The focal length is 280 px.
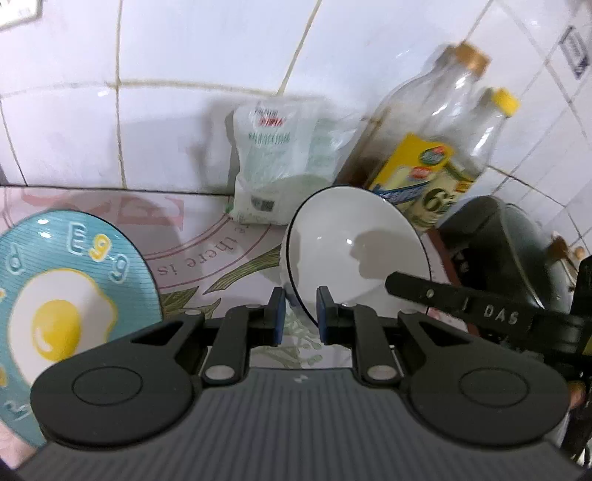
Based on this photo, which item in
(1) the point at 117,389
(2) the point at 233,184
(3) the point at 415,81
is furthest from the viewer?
(2) the point at 233,184

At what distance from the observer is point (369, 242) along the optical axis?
7.78 inches

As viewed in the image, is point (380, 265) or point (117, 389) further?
point (380, 265)

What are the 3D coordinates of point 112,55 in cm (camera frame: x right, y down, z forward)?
(-15.3, -14.3, 15.2)

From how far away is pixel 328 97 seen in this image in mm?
242

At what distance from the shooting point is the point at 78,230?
0.603 ft

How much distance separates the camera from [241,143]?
0.23 m

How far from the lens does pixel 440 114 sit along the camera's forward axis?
0.22m

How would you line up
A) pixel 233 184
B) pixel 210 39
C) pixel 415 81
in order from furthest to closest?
1. pixel 233 184
2. pixel 415 81
3. pixel 210 39

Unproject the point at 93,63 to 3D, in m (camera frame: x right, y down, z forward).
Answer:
(-0.172, -0.140, 0.149)

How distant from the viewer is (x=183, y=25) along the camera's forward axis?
6.10 inches

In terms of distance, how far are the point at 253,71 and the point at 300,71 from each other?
4.1 centimetres

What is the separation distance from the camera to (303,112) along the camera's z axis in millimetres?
226

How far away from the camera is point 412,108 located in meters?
0.23

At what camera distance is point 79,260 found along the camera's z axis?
0.18 metres

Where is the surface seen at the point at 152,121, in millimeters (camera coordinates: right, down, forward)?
(-138, -102, 219)

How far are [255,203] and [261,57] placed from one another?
0.14m

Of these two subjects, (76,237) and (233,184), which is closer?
(76,237)

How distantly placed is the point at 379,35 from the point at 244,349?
253 millimetres

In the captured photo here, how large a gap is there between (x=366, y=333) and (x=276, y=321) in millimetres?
37

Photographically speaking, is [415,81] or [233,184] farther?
[233,184]

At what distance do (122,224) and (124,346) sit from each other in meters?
0.23

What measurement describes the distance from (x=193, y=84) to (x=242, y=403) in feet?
0.77
